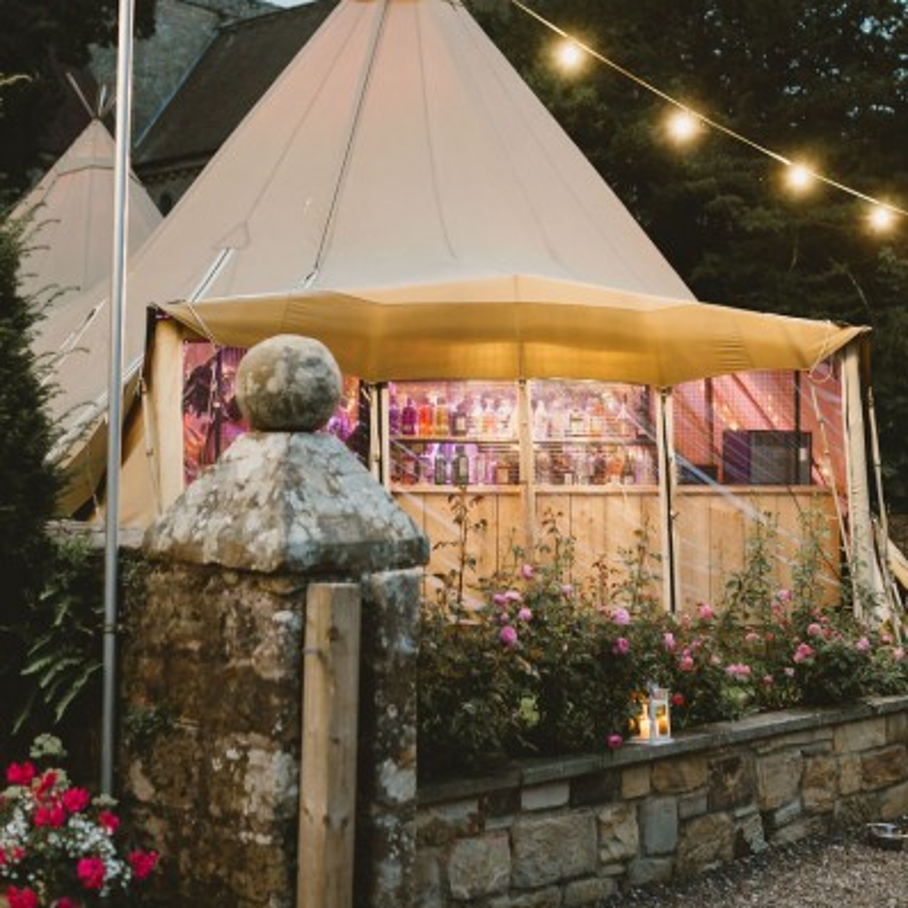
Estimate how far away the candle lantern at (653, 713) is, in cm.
468.0
